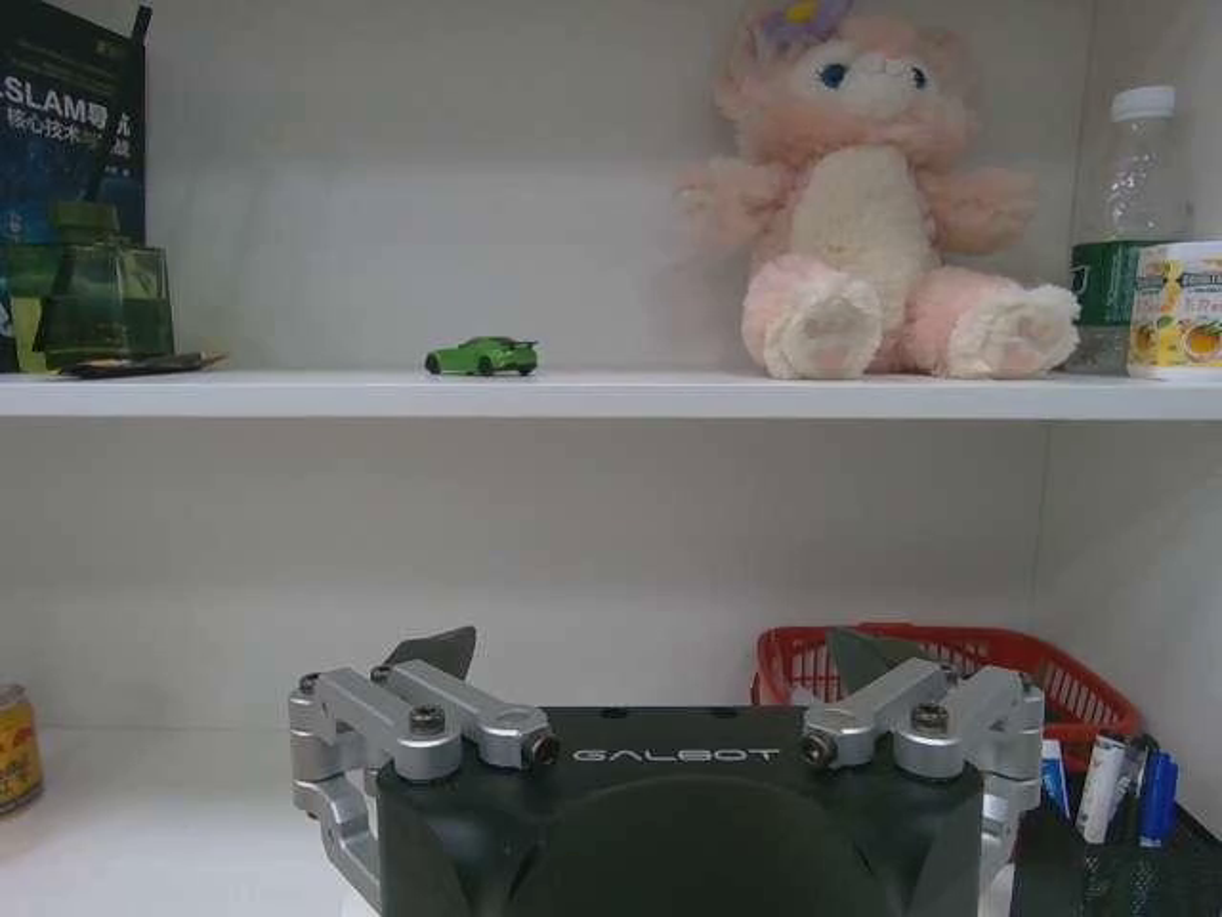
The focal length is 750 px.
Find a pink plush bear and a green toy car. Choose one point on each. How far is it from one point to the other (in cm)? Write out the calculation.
Pink plush bear: pixel (869, 201), depth ≈ 49.8 cm
Green toy car: pixel (482, 356), depth ≈ 47.2 cm
Difference in the image plane ≈ 27.5 cm
Depth difference = 49.8 − 47.2 = 2.6 cm
Distance = √(difference in the image plane² + depth difference²) = √(27.5² + 2.6²) = 27.6 cm
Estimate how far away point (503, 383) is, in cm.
41.2
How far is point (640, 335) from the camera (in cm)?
63.7
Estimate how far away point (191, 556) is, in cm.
68.3
